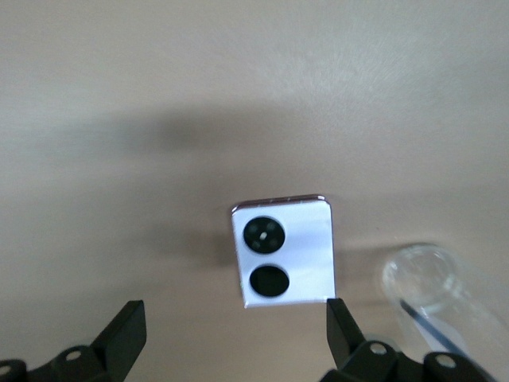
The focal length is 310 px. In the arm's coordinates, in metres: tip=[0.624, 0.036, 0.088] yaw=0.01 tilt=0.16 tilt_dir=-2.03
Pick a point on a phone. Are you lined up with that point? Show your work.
Phone: pixel (281, 234)
Where the gripper would land: (249, 238)
Error right in the image ≈ 0.026 m
Error up in the image ≈ 0.004 m
Image right, in the arm's axes = (cos(yaw), sin(yaw)) = (cos(0.01), sin(0.01)) = (1.000, 0.010)
Image up, in the arm's axes = (-sin(yaw), cos(yaw)) = (-0.010, 1.000)
Move = error right × image right + error up × image up = 0.026 × (1.000, 0.010) + 0.004 × (-0.010, 1.000) = (0.026, 0.004) m
Goal = tip + move = (0.624, 0.036) + (0.026, 0.004) = (0.650, 0.040) m
Distance to move = √(0.026² + 0.004²) = 0.026 m
Lined up (within 0.02 m)? 0.026 ≥ 0.02, so no
